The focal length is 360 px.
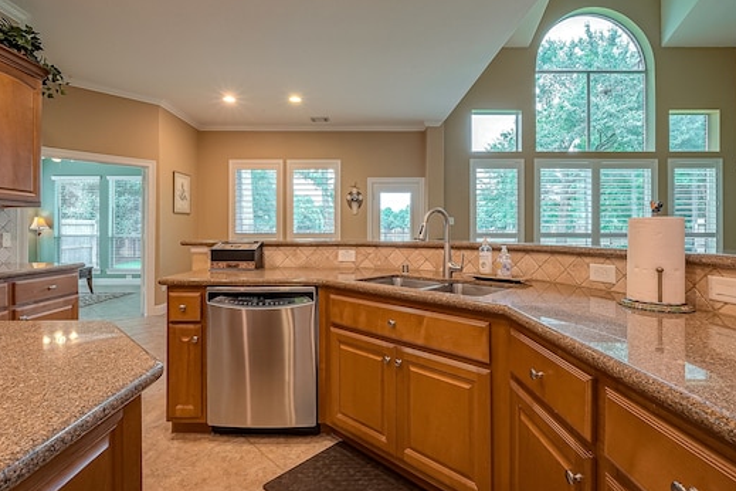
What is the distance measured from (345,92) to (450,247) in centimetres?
298

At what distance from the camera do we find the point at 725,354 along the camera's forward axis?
86 centimetres

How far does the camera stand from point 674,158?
562 centimetres

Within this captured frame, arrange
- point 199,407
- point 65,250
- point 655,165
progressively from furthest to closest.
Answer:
1. point 65,250
2. point 655,165
3. point 199,407

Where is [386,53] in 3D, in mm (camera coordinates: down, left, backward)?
(-1816, -165, -3357)

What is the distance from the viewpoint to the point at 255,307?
76.2 inches

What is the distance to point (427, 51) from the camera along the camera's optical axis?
131 inches

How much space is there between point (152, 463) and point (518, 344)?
1.86 m

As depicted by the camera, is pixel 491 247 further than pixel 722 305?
Yes

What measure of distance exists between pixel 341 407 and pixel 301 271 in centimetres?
84

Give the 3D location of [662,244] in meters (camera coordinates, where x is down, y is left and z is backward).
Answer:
(-0.01, -0.97, -1.24)

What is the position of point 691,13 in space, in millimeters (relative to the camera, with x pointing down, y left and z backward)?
(-3227, -4466, -5070)

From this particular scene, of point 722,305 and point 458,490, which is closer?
point 722,305

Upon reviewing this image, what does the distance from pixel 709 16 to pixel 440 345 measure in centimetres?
679

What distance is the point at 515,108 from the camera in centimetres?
562

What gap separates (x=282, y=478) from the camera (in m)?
1.74

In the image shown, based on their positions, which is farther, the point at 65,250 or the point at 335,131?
the point at 65,250

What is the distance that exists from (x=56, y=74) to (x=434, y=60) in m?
3.13

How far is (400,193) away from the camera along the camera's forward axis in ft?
19.1

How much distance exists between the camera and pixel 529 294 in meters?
1.56

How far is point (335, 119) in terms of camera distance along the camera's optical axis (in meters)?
5.44

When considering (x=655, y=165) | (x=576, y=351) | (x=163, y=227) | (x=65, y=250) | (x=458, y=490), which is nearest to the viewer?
(x=576, y=351)

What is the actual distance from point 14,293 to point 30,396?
2.14 m
